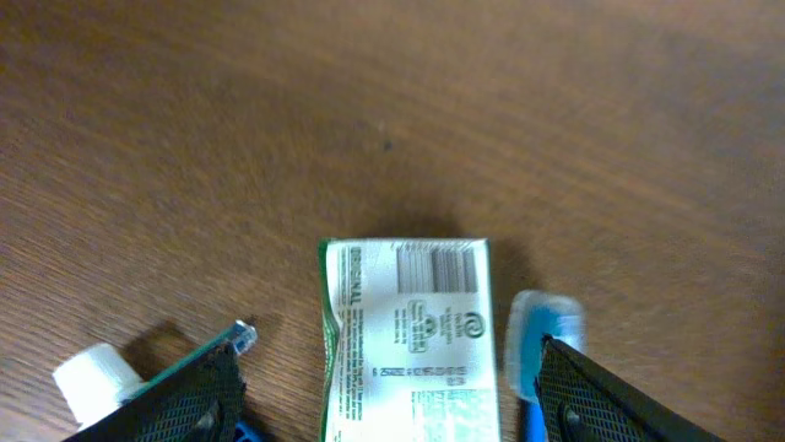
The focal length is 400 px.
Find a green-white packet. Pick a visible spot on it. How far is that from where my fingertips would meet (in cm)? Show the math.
Where the fingertips would meet: pixel (389, 362), depth ≈ 9.5 cm
Green-white packet: pixel (407, 312), depth ≈ 12.4 cm
Forward = object depth - fingertip depth = 12.4 - 9.5 = 2.9 cm
Right of the fingertips ≈ 0.5 cm
Down from the fingertips ≈ -0.6 cm
Straight-line distance = √(forward² + right² + down²) = √(2.9² + 0.5² + (-0.6)²) = 3.0 cm
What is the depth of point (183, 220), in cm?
15.9
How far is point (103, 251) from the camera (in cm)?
15.4
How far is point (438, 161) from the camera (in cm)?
16.9
